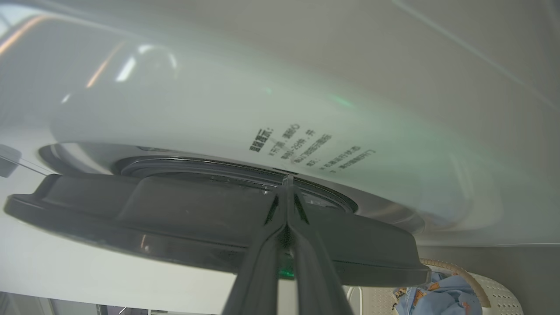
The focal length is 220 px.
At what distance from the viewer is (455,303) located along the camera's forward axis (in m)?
0.35

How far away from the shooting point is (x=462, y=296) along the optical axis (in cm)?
35.0
